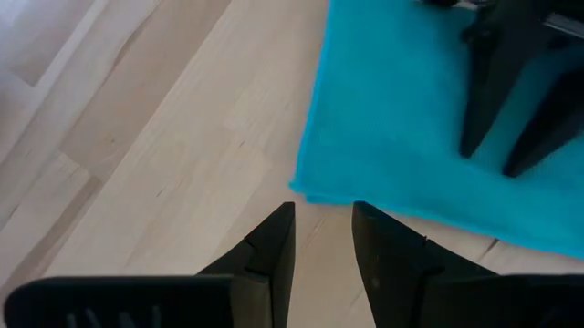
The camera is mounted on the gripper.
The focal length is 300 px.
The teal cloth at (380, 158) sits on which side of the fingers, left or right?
right

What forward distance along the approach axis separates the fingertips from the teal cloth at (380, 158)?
around 0.089 m

